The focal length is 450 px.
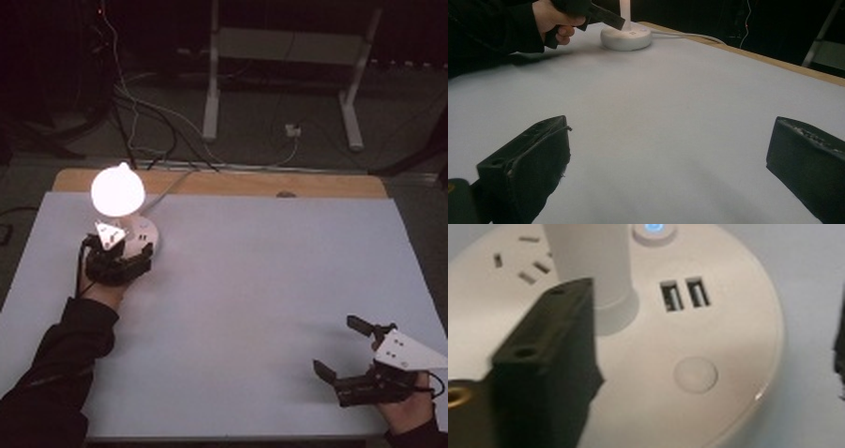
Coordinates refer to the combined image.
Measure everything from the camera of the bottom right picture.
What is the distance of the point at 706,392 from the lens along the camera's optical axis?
122 millimetres

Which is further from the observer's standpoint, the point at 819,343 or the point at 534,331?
the point at 819,343

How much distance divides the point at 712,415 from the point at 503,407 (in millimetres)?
61

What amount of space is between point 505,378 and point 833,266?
160 mm

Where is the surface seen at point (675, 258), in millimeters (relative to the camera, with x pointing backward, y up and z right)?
(-152, 27, 10)

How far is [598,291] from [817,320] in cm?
9.2

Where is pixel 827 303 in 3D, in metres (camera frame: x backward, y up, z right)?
(-0.176, 0.013, 0.073)

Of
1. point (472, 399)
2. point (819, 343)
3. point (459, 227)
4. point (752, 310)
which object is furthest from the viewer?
point (459, 227)

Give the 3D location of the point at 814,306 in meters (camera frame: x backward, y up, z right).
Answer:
(-0.175, 0.012, 0.067)

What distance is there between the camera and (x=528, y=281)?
0.148m

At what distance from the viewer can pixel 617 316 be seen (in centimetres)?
13.2

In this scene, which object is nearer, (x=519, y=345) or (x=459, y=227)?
(x=519, y=345)

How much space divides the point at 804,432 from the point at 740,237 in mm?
95

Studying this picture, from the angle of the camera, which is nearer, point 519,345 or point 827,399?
point 519,345

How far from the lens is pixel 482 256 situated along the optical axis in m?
0.157

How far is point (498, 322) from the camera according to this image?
13.8 centimetres

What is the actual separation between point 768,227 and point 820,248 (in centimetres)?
2.6

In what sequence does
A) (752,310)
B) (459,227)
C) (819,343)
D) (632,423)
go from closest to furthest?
(632,423) < (752,310) < (819,343) < (459,227)

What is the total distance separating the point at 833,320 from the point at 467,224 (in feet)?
0.545

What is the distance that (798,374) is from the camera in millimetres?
157

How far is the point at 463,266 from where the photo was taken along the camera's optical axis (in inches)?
6.05

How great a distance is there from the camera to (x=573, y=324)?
8.3 cm

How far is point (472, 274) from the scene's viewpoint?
151 mm
